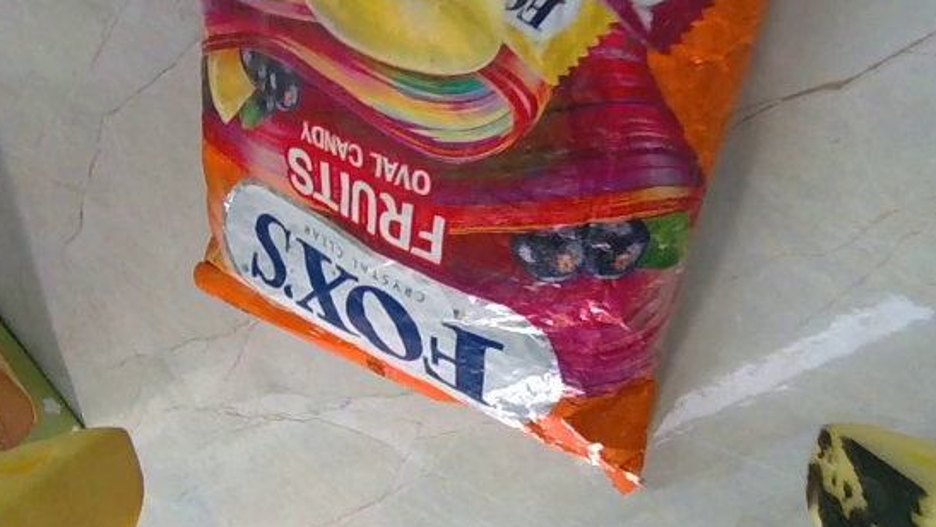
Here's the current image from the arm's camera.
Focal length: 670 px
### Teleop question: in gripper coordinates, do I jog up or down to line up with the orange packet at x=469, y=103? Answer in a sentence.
In gripper coordinates, pointing straight at the orange packet at x=469, y=103 requires the gripper to move up.

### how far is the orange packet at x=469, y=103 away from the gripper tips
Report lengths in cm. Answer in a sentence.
The orange packet at x=469, y=103 lies roughly 5.8 cm from the fingertips.

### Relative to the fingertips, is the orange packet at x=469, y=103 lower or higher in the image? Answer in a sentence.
The orange packet at x=469, y=103 is higher in the image.

